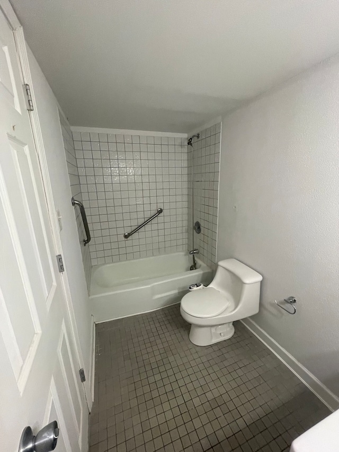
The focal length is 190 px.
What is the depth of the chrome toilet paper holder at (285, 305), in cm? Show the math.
Endpoints: (274, 302), (296, 302)
Actual span ≈ 15.4 cm
Span in pixels = 296 − 274 = 22 px
Distance = focal length × actual span ÷ span in pixels = 190 × 15.4 ÷ 22 = 133.0 cm
